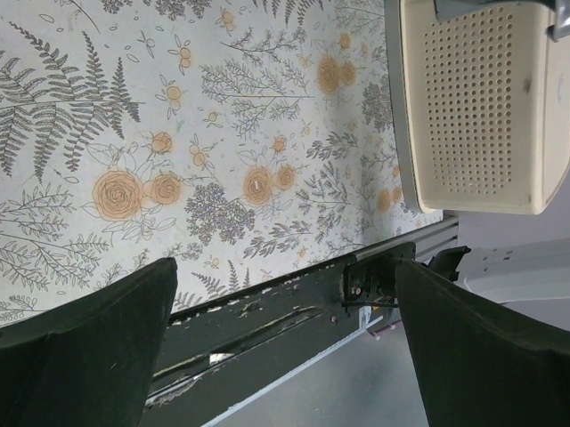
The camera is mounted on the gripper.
quick q: pixel (x=273, y=248) under 90 cm from the cam?
Yep.

I need to know which of pixel (x=503, y=325) and pixel (x=152, y=253) is farther from the camera.
pixel (x=152, y=253)

Depth of pixel (x=383, y=76) from the viewer in centimeters?
55.5

How far does the camera sit from pixel (x=316, y=220) in centimeters?
48.5

